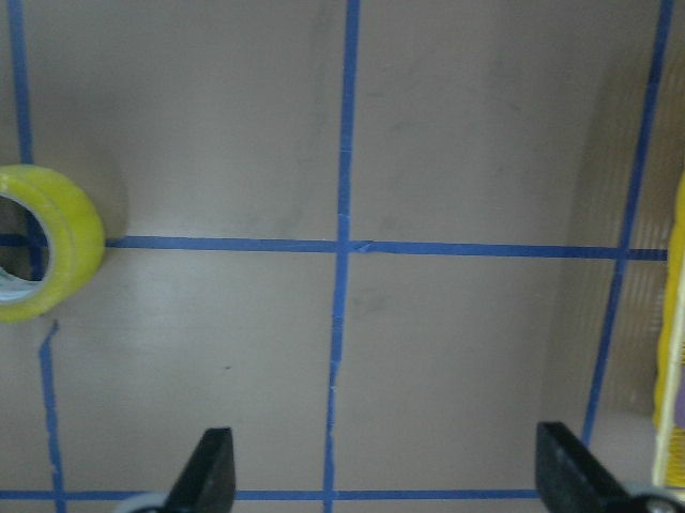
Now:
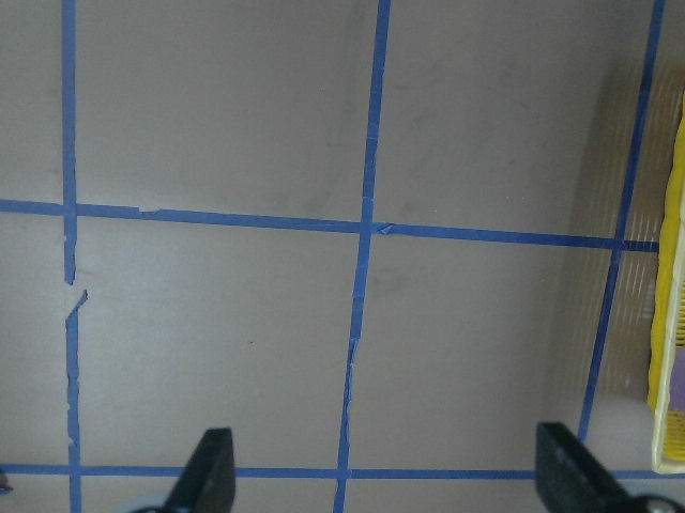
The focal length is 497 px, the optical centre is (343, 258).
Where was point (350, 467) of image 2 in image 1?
[336, 489]
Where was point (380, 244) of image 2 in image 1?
[359, 263]
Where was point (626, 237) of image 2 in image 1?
[631, 246]
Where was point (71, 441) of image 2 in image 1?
[53, 468]
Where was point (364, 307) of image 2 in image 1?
[345, 328]
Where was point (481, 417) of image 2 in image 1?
[474, 437]
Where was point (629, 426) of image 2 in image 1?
[636, 443]
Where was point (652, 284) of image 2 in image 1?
[660, 294]
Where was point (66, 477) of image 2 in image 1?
[51, 501]
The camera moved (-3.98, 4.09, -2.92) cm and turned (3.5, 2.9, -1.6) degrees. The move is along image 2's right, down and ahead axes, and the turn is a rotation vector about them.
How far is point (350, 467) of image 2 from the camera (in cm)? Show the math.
Same point in image 1: (336, 489)
Lens distortion: small
With the camera's turn undone = (336, 489) rotated by (-3.5, -2.9, 1.6) degrees = (303, 527)
Shift in y = 527 - 467 = 60 px
Pixels from centre = 527 - 258 = 269 px
Depth = (focal length * move down - pixels from centre * move ahead) / shift = (497 * 4.09 - 269 * (-2.92)) / 60 = (2032.73 - (-785.48)) / 60 = 2818.21 / 60 = 47.0 cm
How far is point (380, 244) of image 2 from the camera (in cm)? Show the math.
Same point in image 1: (359, 263)
Lens distortion: small
With the camera's turn undone = (359, 263) rotated by (-3.5, -2.9, 1.6) degrees = (333, 294)
Shift in y = 294 - 244 = 50 px
Pixels from centre = 294 - 258 = 36 px
Depth = (focal length * move down - pixels from centre * move ahead) / shift = (497 * 4.09 - 36 * (-2.92)) / 50 = (2032.73 - (-105.12)) / 50 = 2137.85 / 50 = 42.8 cm
